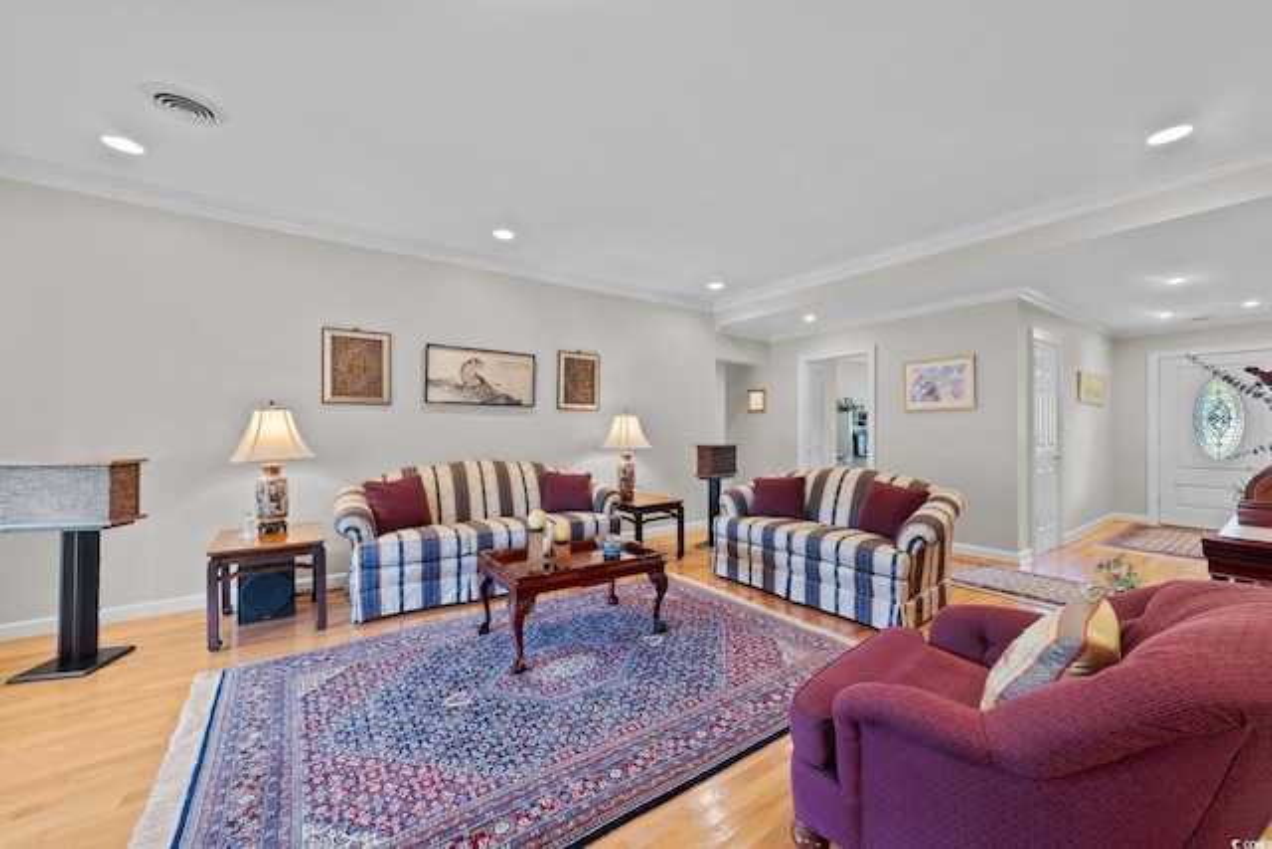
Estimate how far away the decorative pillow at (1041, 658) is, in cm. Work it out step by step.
Edges: (987, 675), (1120, 629)
Actual size ≈ 31.2 cm
Size in pixels = √((1120 - 987)² + (675 - 629)²) = 141 px
Focal length ≈ 510 px
Depth = focal length × actual size / size in pixels = 510 × 31.2 / 141 = 112.9 cm
